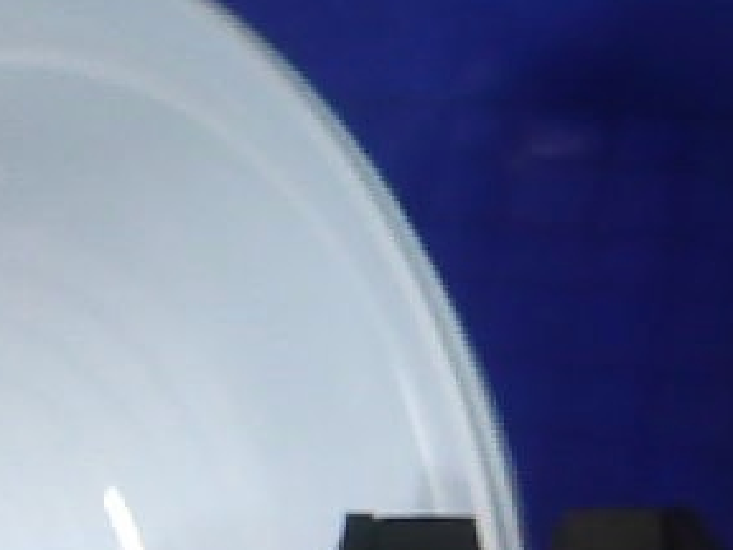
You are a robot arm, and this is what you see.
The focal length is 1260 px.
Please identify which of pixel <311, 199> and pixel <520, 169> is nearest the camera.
Pixel <311, 199>
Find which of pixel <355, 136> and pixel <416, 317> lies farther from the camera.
Pixel <355, 136>
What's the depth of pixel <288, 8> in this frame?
50.4 cm
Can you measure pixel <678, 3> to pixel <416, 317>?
35.4 cm
